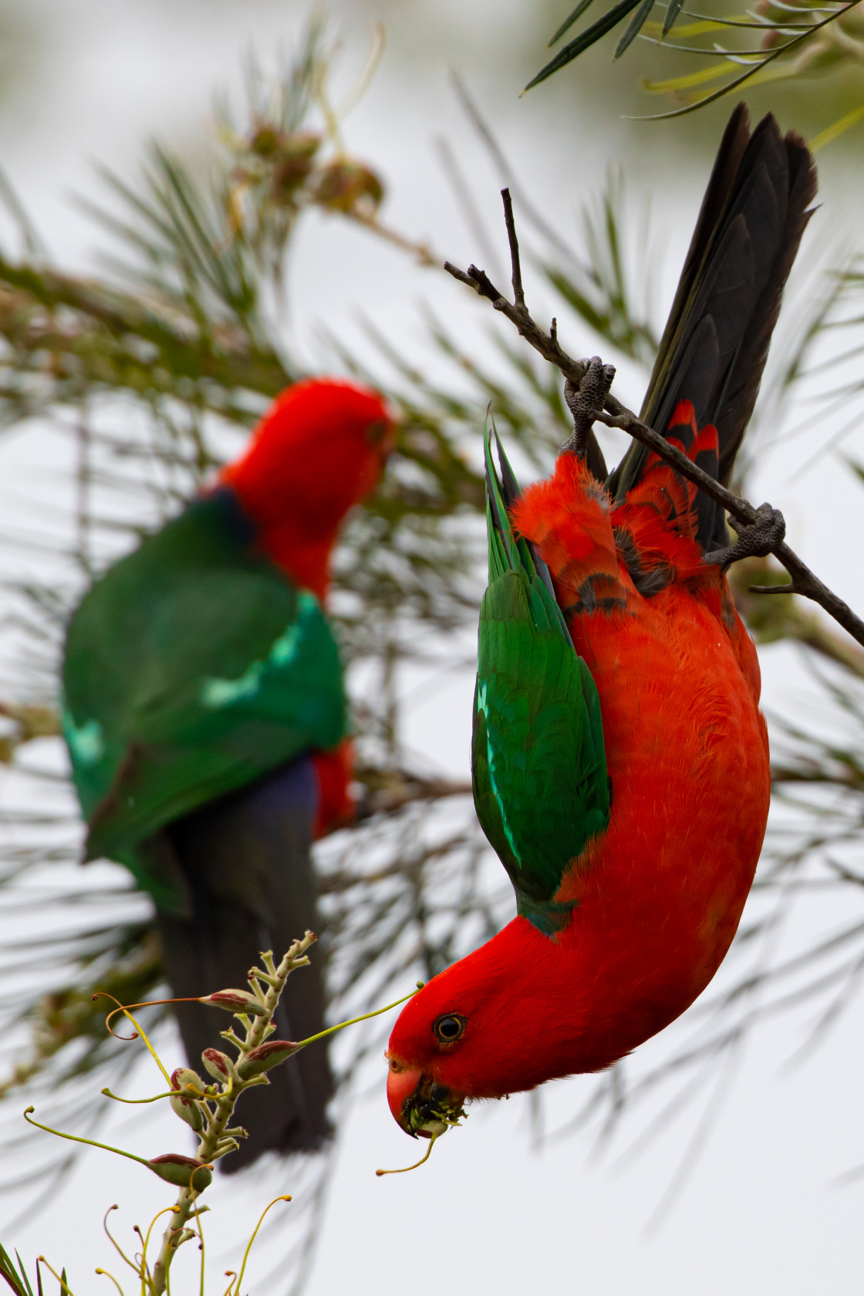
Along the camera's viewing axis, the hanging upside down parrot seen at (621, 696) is 0.751 meters out.
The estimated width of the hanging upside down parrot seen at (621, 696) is 0.110 meters.
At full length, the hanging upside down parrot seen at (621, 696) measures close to 0.380 meters.
